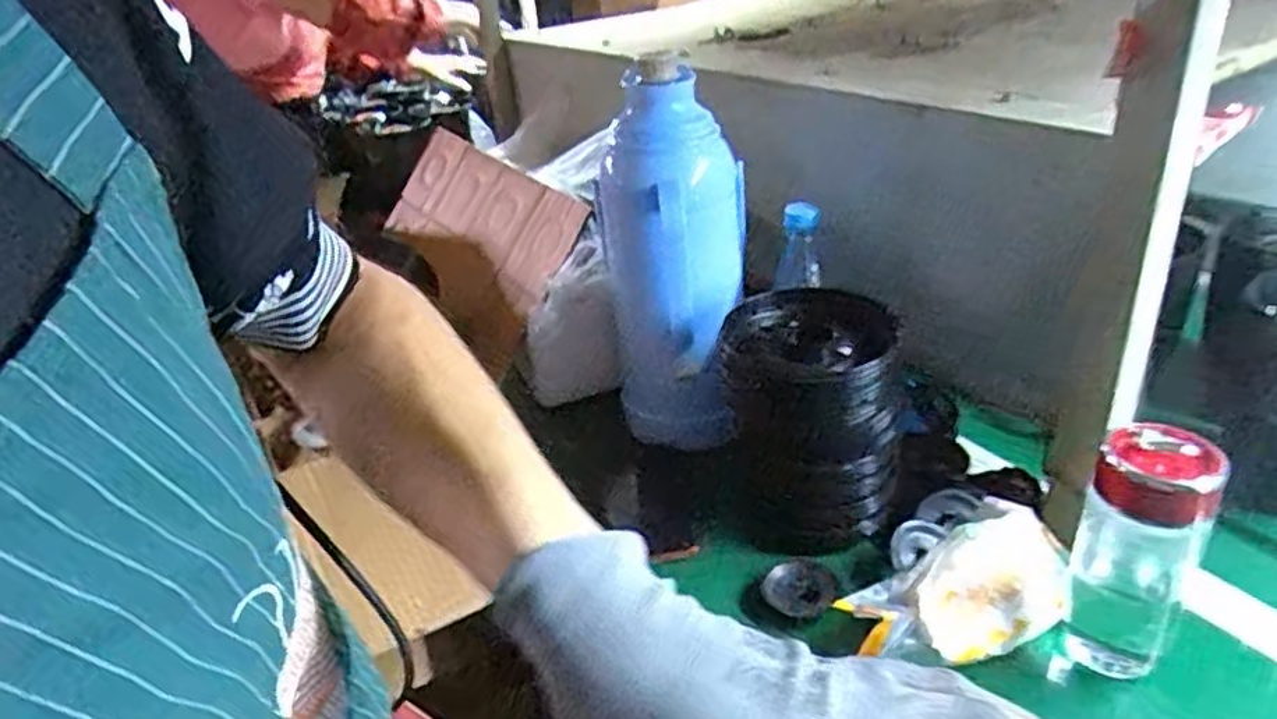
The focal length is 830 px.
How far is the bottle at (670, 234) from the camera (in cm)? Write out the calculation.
Endpoints: (670, 67), (670, 448)
Physical size ~ 36.9 cm
Size in the image = 448 - 67 = 381 px
Distance from the camera = focal length * physical size / size in the image = 830 * 36.9 / 381 = 80.4 cm
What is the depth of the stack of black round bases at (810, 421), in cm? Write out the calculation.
Endpoints: (810, 287), (810, 555)
Physical size ~ 23.2 cm
Size in the image = 555 - 287 = 268 px
Distance from the camera = focal length * physical size / size in the image = 830 * 23.2 / 268 = 71.9 cm
